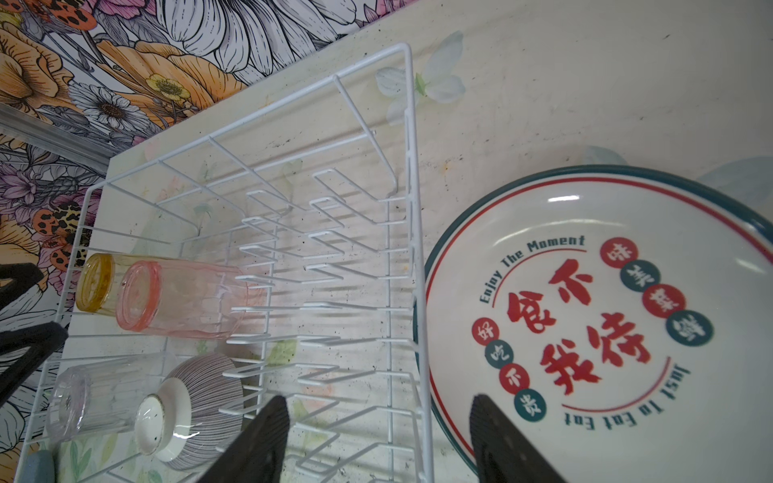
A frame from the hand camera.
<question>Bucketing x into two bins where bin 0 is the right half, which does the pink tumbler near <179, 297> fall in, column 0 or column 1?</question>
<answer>column 1</answer>
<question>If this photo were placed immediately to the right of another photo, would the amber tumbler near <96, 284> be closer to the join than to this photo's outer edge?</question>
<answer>yes</answer>
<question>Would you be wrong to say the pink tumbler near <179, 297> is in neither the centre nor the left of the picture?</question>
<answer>yes</answer>
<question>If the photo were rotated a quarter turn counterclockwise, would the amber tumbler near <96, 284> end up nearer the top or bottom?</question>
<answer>bottom</answer>
